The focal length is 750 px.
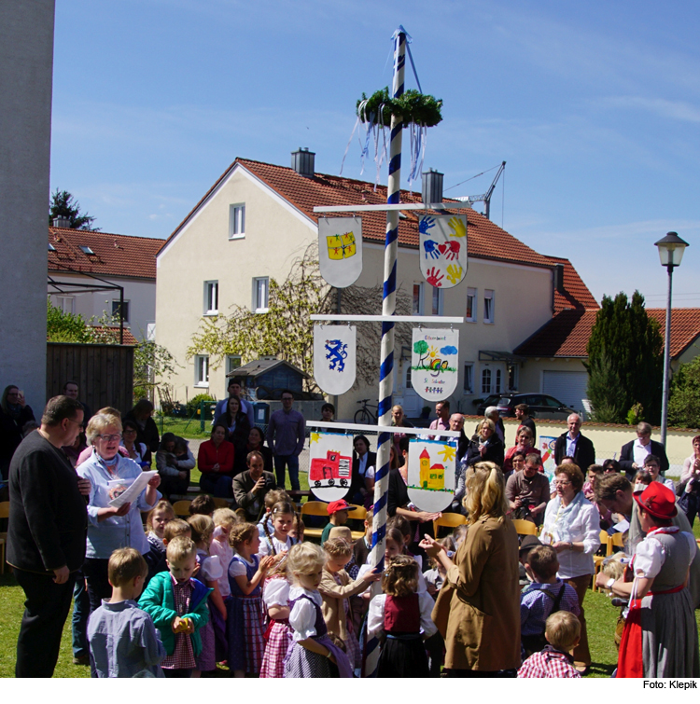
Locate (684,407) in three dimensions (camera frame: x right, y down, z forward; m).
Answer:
(10.14, 1.67, 22.77)

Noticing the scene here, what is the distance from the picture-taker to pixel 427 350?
446 cm

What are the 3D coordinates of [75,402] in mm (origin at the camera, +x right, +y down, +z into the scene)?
(-1684, 309, 4602)

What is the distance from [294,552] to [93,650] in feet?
3.95

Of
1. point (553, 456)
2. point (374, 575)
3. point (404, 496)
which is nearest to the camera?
point (374, 575)

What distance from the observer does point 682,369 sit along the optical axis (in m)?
24.4

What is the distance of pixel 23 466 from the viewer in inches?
173

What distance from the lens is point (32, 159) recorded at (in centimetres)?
1064

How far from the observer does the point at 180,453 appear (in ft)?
32.5

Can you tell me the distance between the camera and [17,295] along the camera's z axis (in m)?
10.6

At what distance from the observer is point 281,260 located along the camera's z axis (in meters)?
28.2

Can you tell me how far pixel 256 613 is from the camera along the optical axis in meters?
5.38

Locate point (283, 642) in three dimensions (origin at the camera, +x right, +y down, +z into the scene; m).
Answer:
(-0.41, 1.79, 4.62)

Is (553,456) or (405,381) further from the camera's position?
(405,381)

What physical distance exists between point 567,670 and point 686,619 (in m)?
0.83

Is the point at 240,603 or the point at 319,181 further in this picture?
the point at 319,181

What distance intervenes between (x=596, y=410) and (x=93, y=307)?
25.3 m

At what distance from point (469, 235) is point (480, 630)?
93.4 feet

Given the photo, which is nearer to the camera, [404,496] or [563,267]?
[404,496]

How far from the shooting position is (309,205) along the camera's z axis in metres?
28.2

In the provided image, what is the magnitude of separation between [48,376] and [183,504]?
483cm

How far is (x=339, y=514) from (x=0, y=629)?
2.91 meters

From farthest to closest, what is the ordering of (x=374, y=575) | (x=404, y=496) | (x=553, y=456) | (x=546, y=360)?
(x=546, y=360), (x=553, y=456), (x=404, y=496), (x=374, y=575)
